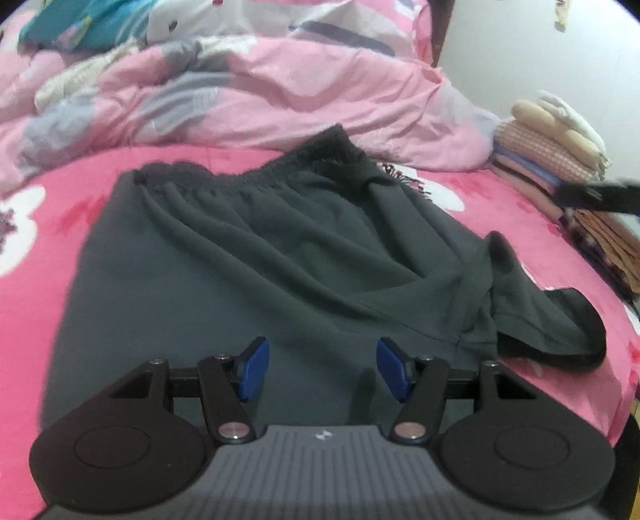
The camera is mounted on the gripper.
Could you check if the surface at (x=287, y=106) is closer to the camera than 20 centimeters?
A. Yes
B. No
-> B. No
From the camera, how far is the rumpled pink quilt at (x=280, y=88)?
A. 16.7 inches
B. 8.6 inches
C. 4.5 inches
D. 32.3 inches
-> A. 16.7 inches
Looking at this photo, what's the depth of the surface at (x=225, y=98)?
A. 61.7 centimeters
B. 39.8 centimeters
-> B. 39.8 centimeters
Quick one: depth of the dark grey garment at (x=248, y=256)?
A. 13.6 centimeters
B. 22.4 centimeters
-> B. 22.4 centimeters
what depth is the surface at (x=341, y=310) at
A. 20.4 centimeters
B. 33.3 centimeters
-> A. 20.4 centimeters
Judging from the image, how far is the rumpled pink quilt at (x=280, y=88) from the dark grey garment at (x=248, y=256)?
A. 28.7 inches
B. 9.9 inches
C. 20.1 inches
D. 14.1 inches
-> D. 14.1 inches
